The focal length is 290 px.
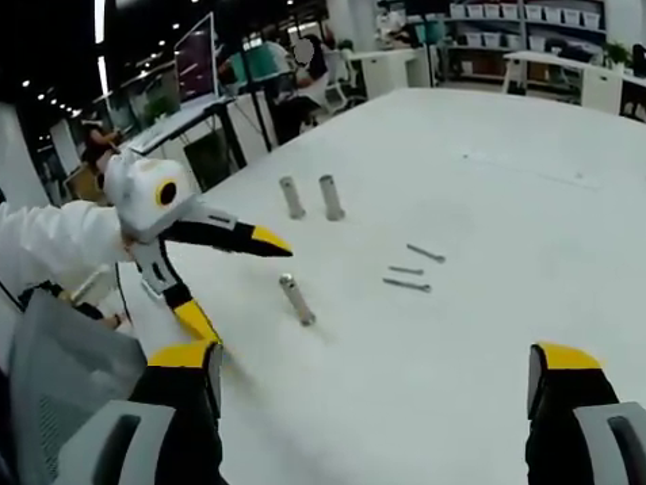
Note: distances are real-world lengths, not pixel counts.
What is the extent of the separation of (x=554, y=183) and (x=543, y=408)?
0.44 meters

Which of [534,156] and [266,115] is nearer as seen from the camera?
[534,156]

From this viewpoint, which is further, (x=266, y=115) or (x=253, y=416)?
(x=266, y=115)

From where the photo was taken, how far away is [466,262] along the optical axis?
0.954 ft

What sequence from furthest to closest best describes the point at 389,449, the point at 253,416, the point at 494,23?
the point at 494,23
the point at 253,416
the point at 389,449

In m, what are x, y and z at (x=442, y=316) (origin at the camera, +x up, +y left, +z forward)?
(-0.072, -0.110, 0.250)

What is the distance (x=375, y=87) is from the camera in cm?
316.5

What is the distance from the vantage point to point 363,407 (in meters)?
0.21

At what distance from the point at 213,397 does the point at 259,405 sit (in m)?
0.17

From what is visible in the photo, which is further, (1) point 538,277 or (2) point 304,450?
(1) point 538,277

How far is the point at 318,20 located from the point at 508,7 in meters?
3.71

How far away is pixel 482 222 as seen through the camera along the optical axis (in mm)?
328

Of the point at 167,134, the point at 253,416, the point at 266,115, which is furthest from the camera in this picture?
the point at 266,115

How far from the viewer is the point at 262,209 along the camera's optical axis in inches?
19.77

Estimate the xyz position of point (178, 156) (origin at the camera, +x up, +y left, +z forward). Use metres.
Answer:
(0.592, 1.067, 1.838)

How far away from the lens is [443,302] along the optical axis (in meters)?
0.26

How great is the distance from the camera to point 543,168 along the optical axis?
0.38 m

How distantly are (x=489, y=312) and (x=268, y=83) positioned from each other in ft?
6.28

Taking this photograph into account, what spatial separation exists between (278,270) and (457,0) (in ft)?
18.59

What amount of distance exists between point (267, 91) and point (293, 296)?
2.21 m

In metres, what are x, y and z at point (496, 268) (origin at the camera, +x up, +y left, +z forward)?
(-0.031, -0.184, 0.269)

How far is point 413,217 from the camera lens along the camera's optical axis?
0.38 metres

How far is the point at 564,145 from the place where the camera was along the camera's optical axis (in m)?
0.42
